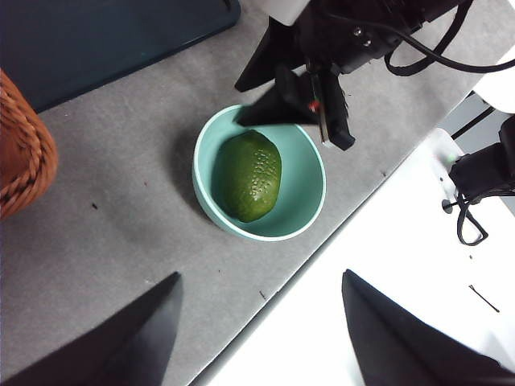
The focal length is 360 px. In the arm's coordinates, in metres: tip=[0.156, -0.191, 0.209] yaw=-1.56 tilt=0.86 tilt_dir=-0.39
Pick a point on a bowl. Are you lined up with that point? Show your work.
Bowl: at (298, 208)
Spot straight below the gripper: (164, 322)
Error right in the picture: about 0.102 m
Error up in the picture: about 0.097 m
Picture right, in the arm's axes = (cos(yaw), sin(yaw)) = (cos(-1.56), sin(-1.56)) = (0.011, -1.000)
Picture up, in the arm's axes = (-sin(yaw), cos(yaw)) = (1.000, 0.011)
Move = error right * picture right + error up * picture up = 0.102 * (0.011, -1.000) + 0.097 * (1.000, 0.011) = (0.098, -0.101) m
New position = tip + move = (0.156, -0.191) + (0.098, -0.101) = (0.254, -0.292) m
Distance to move = sqrt(0.098^2 + (-0.101)^2) = 0.141 m
Lined up (within 0.02 m)? 0.141 >= 0.02, so no
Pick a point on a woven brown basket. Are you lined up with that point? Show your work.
Woven brown basket: at (27, 145)
Spot straight below the gripper: (164, 322)
Error right in the picture: about -0.104 m
Error up in the picture: about 0.093 m
Picture right, in the arm's axes = (cos(yaw), sin(yaw)) = (cos(-1.56), sin(-1.56)) = (0.011, -1.000)
Picture up, in the arm's axes = (-sin(yaw), cos(yaw)) = (1.000, 0.011)
Move = error right * picture right + error up * picture up = -0.104 * (0.011, -1.000) + 0.093 * (1.000, 0.011) = (0.092, 0.105) m
New position = tip + move = (0.156, -0.191) + (0.092, 0.105) = (0.248, -0.086) m
Distance to move = sqrt(0.092^2 + 0.105^2) = 0.140 m
Lined up (within 0.02 m)? 0.140 >= 0.02, so no
